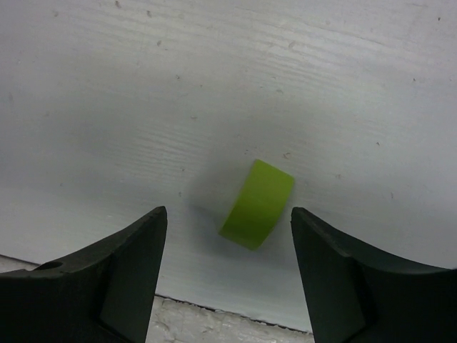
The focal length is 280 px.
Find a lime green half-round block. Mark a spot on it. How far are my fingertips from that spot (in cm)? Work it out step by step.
Where the fingertips would meet: at (231, 209), depth ≈ 14.9 cm
Lime green half-round block: at (256, 203), depth ≈ 15.6 cm
Forward = object depth - fingertip depth = 15.6 - 14.9 = 0.7 cm
Right of the fingertips ≈ 1.4 cm
Down from the fingertips ≈ -0.3 cm
Straight-line distance = sqrt(forward^2 + right^2 + down^2) = sqrt(0.7^2 + 1.4^2 + (-0.3)^2) = 1.6 cm
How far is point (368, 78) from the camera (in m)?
0.15
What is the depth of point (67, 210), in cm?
18.4
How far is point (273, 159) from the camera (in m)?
0.16
